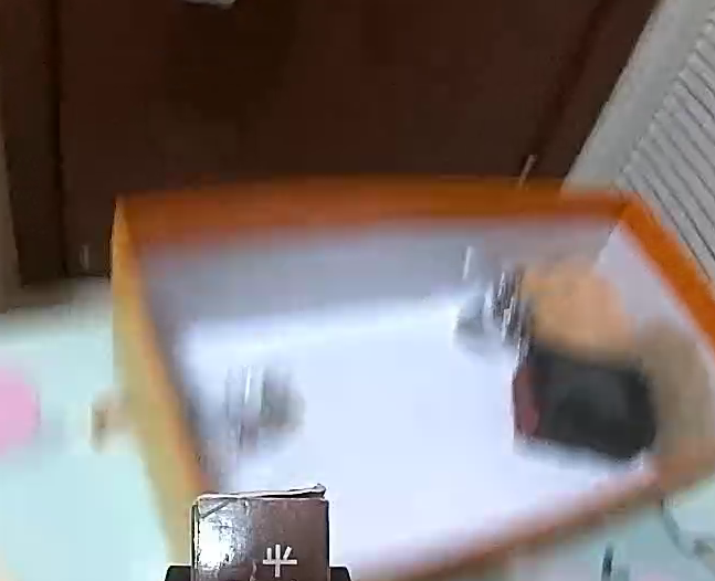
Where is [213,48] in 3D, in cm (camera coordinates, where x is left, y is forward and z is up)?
(15.9, 76.0, 29.4)

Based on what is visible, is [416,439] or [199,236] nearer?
[199,236]

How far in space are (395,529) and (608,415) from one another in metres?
0.100

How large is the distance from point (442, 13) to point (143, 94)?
37.7 centimetres

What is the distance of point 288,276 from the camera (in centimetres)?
24.9

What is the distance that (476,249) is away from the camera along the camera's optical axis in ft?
0.903

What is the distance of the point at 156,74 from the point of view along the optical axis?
0.767 metres

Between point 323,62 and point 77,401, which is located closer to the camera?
point 77,401

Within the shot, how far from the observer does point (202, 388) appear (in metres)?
0.243

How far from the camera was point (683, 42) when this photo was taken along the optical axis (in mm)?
800

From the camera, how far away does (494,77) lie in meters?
0.863

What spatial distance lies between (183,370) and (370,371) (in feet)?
0.243

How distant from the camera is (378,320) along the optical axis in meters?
0.281

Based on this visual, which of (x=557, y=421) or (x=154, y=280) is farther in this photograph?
(x=557, y=421)

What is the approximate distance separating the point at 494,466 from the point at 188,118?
0.694 metres

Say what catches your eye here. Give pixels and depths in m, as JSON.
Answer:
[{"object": "orange container", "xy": [714, 330], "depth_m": 0.279}]

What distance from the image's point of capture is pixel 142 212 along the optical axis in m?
0.207

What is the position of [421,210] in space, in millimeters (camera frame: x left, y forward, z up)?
(-24, 254, 30)
